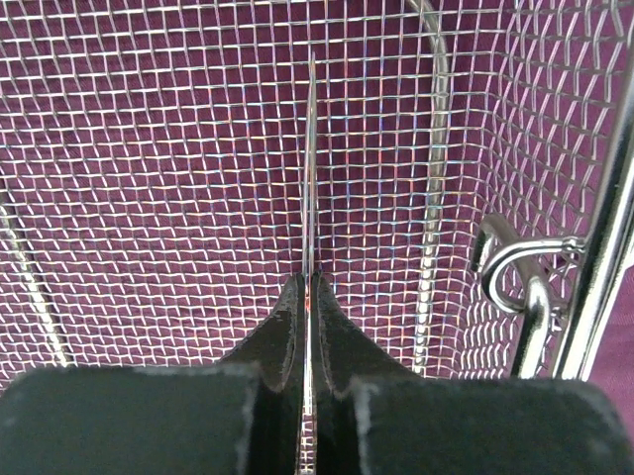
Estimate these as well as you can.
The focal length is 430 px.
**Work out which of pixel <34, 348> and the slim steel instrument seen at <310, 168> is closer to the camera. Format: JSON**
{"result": "slim steel instrument seen at <310, 168>"}

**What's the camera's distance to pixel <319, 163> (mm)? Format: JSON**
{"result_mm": 138}

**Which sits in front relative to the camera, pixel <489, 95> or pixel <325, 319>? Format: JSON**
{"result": "pixel <325, 319>"}

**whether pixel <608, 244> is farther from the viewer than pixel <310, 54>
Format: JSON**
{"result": false}

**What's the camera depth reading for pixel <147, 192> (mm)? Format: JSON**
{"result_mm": 146}

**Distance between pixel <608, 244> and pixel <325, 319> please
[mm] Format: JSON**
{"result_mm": 59}

